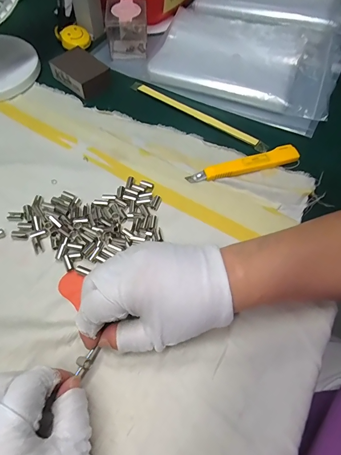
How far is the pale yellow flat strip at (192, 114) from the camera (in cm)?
39.5
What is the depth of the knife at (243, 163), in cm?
35.2
